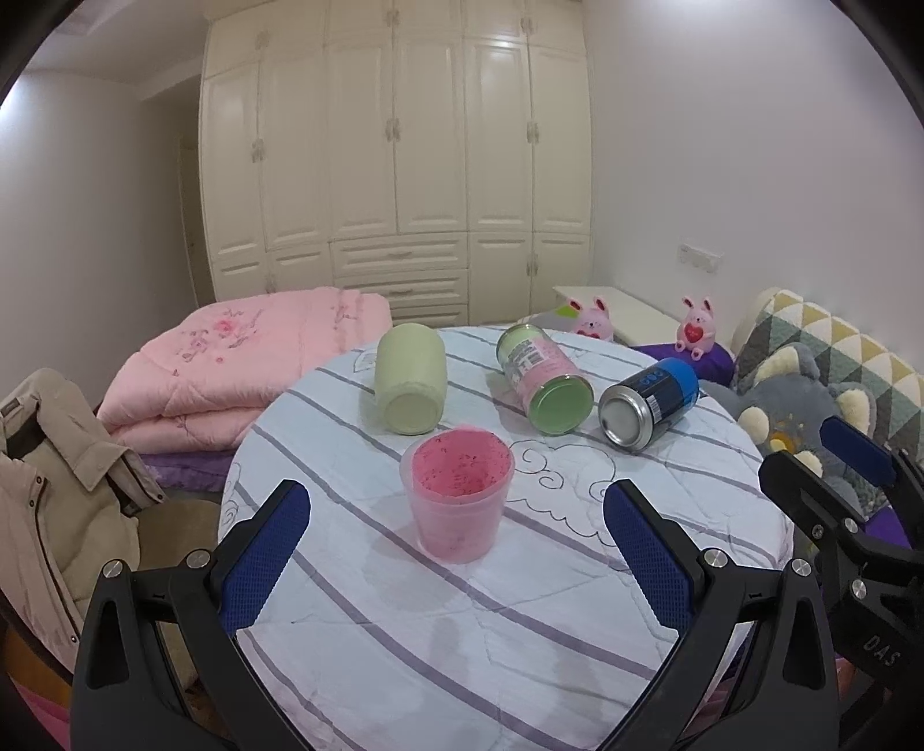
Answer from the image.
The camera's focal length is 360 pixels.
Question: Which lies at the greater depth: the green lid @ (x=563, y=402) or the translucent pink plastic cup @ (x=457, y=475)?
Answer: The green lid, I'd say.

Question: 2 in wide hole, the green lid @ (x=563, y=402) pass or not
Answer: No

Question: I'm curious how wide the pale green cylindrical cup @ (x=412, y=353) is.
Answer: About 2.7 in.

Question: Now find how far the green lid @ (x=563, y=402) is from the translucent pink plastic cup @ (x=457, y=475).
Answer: Roughly 5.1 in.

